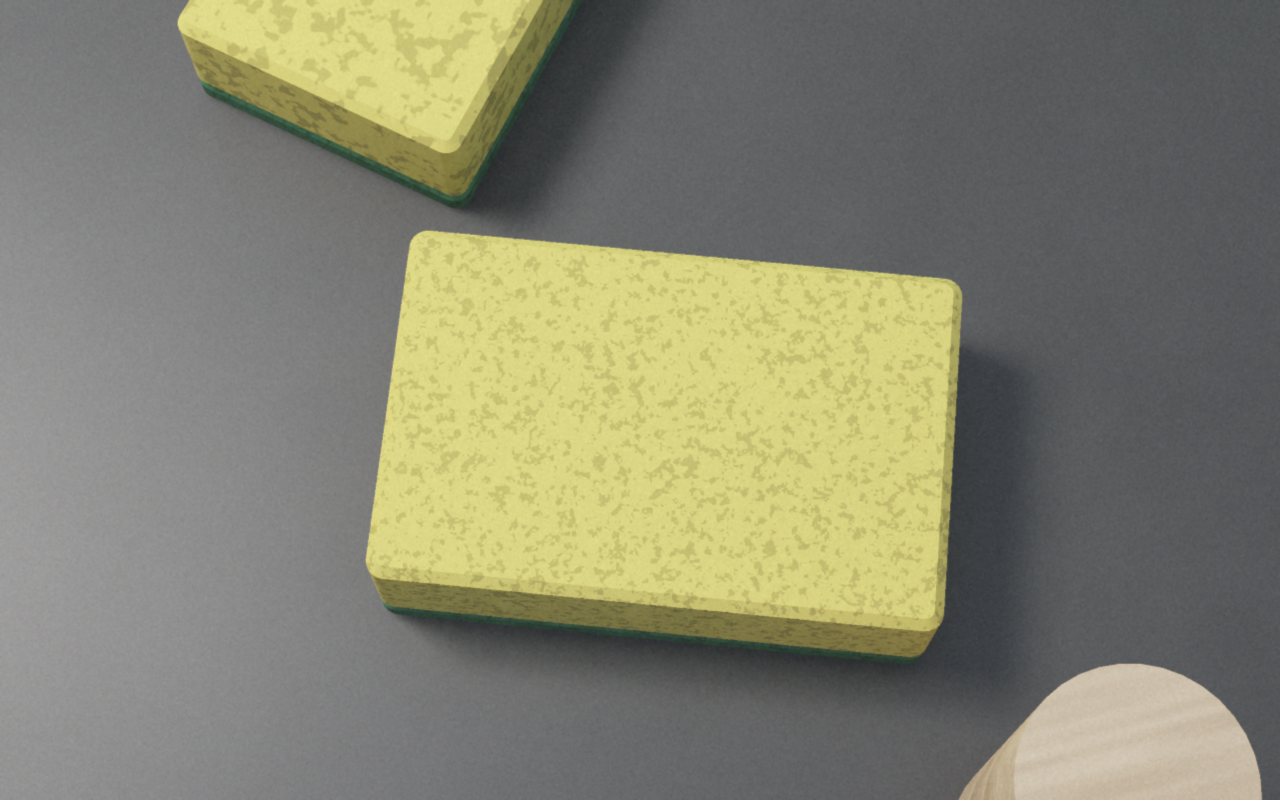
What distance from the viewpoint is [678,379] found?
45.0 centimetres

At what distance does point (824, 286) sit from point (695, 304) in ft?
0.085

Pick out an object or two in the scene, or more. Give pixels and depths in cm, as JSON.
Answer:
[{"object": "sponge", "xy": [669, 447], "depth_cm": 44.5}]

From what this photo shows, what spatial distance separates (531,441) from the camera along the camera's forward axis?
44.6 cm

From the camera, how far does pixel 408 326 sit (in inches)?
17.83

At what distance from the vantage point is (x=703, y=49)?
0.510m

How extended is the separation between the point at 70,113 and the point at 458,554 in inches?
5.72

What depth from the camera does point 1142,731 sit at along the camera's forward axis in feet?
1.251

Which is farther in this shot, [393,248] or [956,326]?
[393,248]

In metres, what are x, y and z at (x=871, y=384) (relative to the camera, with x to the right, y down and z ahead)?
(0.045, -0.003, 0.450)

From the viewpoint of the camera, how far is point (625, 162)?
50.1cm

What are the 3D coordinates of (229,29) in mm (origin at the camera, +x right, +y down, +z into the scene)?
(-85, -77, 475)

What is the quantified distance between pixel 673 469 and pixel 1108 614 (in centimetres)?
9.8

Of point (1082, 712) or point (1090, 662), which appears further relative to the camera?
point (1090, 662)

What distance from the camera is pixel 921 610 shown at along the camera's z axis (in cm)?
43.5

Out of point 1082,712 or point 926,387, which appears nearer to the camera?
point 1082,712

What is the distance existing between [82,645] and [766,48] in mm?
196

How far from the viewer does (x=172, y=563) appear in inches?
18.59
